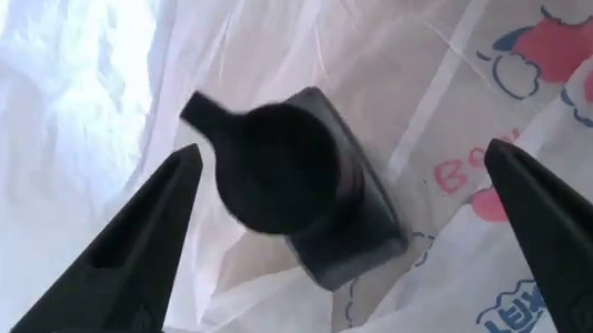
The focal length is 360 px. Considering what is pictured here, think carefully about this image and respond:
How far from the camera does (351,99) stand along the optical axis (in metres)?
0.193

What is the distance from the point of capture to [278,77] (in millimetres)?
207

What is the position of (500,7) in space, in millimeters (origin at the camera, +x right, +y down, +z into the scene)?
(99, -77, 172)

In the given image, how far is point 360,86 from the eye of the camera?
0.630ft

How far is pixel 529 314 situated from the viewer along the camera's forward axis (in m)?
0.149

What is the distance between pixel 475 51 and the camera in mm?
176

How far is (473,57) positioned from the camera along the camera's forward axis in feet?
0.579

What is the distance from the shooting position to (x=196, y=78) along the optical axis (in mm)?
221

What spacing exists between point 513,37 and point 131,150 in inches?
8.51

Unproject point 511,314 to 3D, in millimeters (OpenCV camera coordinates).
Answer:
(93, 64, 152)

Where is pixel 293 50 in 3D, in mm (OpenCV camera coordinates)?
(-1, -65, 206)

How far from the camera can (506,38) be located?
171mm

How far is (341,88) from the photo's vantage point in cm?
19.5
